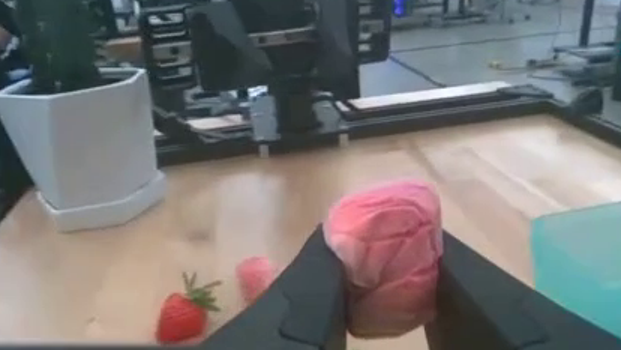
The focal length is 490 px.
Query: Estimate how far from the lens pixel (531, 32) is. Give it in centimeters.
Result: approximately 445.4 centimeters
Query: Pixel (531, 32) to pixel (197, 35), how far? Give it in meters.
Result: approximately 4.812 meters
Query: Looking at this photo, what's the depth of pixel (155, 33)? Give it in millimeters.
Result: approximately 333 millimeters
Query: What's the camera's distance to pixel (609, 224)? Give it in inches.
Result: approximately 12.3 inches
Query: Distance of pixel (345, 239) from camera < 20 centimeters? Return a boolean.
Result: true
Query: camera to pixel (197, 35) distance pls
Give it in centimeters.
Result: approximately 33.3 centimeters
